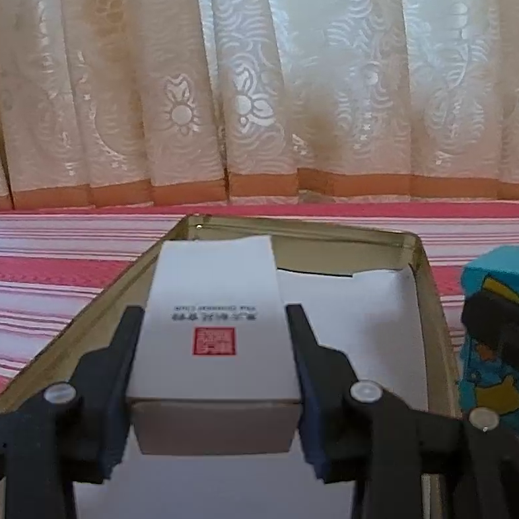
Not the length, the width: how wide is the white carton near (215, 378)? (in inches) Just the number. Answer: 1.5
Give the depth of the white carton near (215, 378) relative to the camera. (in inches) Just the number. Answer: 3.5
